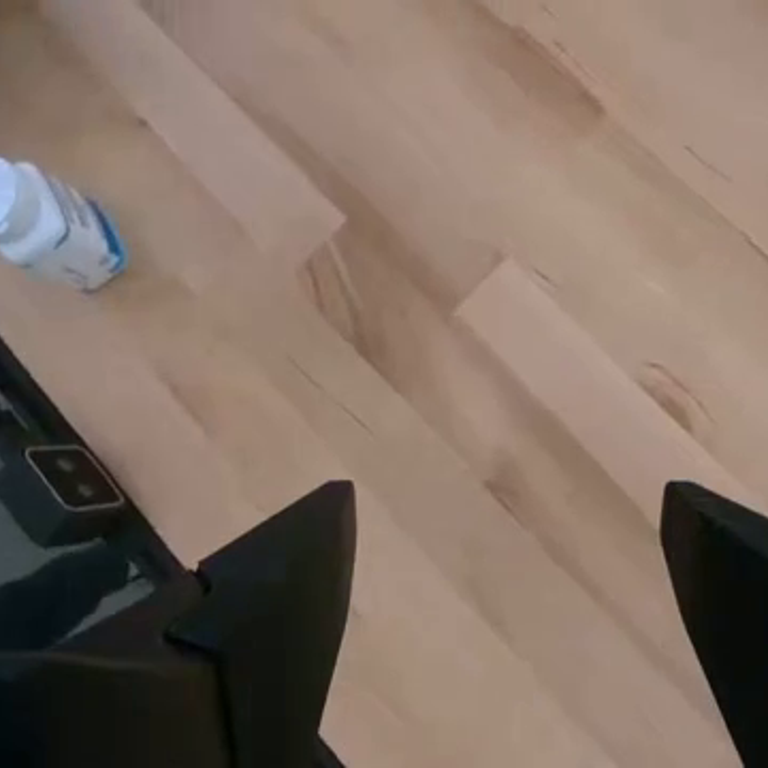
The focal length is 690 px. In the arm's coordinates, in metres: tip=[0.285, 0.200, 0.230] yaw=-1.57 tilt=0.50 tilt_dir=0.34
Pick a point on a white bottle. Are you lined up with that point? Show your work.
White bottle: at (13, 205)
Where the gripper would land: (559, 476)
Error right in the image ≈ -0.250 m
Error up in the image ≈ 0.125 m
Image right, in the arm's axes = (cos(yaw), sin(yaw)) = (cos(-1.57), sin(-1.57)) = (0.001, -1.000)
Image up, in the arm's axes = (-sin(yaw), cos(yaw)) = (1.000, 0.001)
Move = error right × image right + error up × image up = -0.250 × (0.001, -1.000) + 0.125 × (1.000, 0.001) = (0.125, 0.250) m
Goal = tip + move = (0.285, 0.200) + (0.125, 0.250) = (0.410, 0.450) m
Distance to move = √(0.125² + 0.250²) = 0.280 m
Lined up (within 0.02 m)? 0.280 ≥ 0.02, so no
